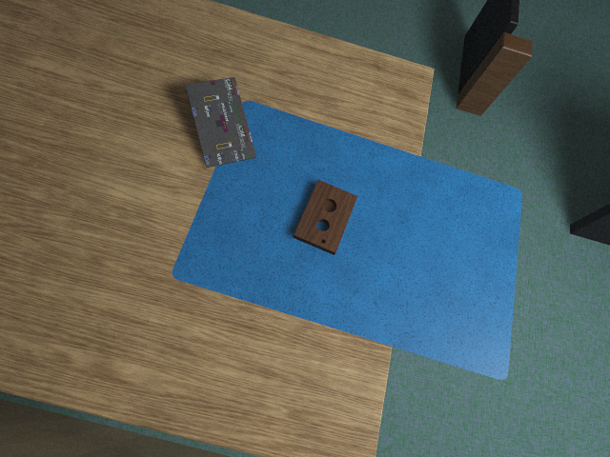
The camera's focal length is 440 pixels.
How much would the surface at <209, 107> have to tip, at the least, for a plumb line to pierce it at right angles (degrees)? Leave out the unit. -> 12
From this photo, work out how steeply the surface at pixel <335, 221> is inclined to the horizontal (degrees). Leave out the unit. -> 0
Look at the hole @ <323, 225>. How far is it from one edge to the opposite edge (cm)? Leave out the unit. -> 2.5
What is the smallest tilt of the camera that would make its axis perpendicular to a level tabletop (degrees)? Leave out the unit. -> 24
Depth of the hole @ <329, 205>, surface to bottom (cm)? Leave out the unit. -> 1.0
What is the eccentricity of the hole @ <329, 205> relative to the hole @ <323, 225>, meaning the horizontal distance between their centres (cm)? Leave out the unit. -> 4.3
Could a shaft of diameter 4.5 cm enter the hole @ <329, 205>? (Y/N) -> N.
